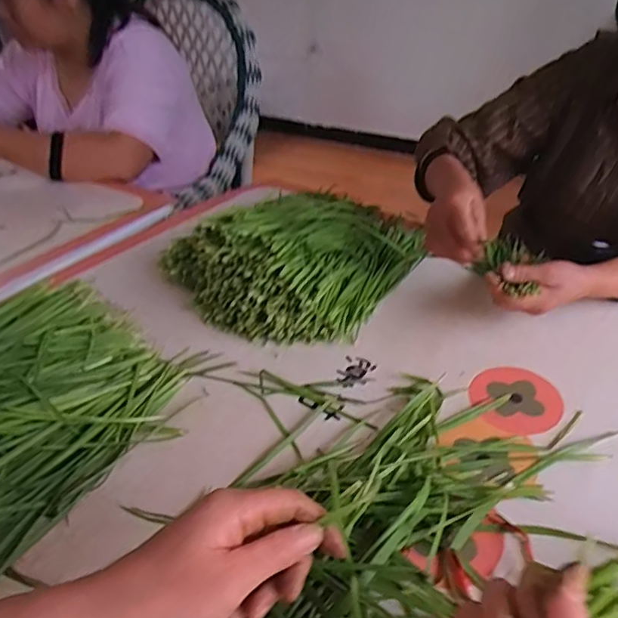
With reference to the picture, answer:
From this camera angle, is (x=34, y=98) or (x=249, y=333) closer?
(x=249, y=333)

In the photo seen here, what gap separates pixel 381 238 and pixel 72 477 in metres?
0.504

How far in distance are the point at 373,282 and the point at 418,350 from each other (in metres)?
0.131

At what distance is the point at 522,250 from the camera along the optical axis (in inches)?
31.77

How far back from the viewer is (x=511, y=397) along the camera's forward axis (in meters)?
0.564

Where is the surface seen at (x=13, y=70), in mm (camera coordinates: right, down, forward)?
(-507, -409, 956)

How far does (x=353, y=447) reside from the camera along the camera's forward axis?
511 millimetres

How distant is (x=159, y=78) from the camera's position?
1.010 m

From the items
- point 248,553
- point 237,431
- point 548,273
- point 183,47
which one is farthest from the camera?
point 183,47

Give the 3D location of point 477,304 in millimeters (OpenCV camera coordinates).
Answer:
(217, -6, 690)

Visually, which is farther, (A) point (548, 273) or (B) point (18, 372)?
(A) point (548, 273)

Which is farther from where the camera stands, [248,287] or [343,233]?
[343,233]

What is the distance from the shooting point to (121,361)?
1.859 feet

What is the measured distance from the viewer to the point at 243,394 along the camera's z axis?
574mm

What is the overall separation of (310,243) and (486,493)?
35.4cm

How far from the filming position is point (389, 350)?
24.55 inches

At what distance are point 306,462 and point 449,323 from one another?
0.897ft

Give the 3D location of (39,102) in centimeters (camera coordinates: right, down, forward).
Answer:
(-50.0, -38.5, 103.4)

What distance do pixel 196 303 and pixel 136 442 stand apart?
21.2cm

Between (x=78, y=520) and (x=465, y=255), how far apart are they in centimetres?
48.1

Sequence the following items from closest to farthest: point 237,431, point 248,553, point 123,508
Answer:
1. point 248,553
2. point 123,508
3. point 237,431

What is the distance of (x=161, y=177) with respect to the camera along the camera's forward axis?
1152 millimetres

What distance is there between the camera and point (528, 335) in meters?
0.641
